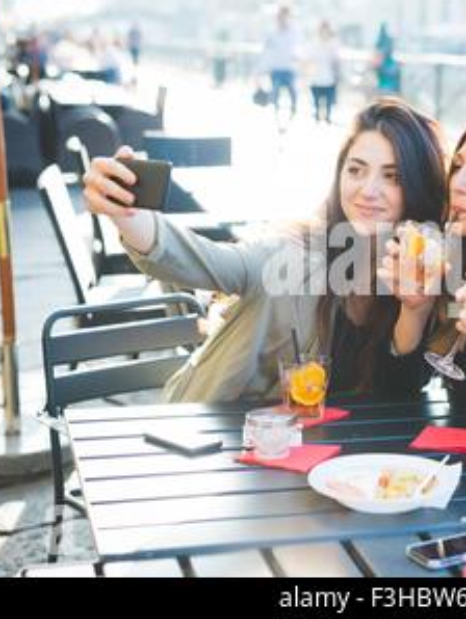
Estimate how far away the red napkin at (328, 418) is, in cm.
220.0
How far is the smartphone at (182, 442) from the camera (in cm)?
199.5
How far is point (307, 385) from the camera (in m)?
2.166
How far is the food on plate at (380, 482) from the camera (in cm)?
177.2
